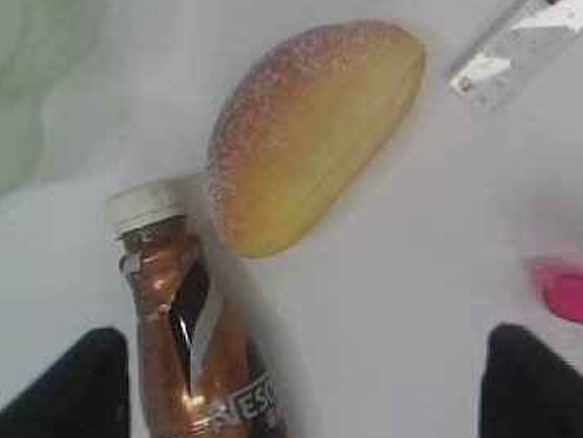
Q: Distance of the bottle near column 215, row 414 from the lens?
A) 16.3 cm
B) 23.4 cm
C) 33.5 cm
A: C) 33.5 cm
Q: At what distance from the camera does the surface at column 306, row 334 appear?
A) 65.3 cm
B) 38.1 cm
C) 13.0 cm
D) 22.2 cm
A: B) 38.1 cm
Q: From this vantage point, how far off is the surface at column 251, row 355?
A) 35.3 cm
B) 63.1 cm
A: A) 35.3 cm
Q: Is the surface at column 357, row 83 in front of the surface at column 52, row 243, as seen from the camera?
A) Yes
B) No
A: A) Yes
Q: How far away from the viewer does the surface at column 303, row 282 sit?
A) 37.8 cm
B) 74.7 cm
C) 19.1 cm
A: A) 37.8 cm
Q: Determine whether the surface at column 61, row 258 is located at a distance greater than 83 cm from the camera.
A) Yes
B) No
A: B) No
